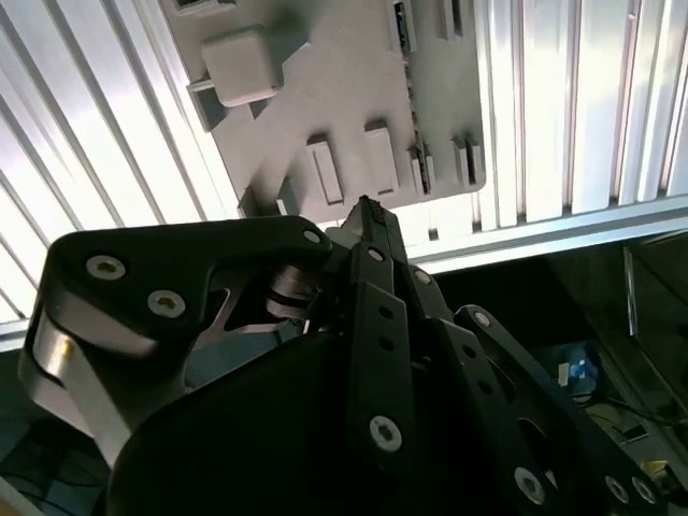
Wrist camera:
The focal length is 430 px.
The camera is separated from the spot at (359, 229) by 15.1 cm.
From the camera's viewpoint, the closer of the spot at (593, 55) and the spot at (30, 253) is the spot at (593, 55).
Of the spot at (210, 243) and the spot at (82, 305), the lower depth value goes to the spot at (82, 305).
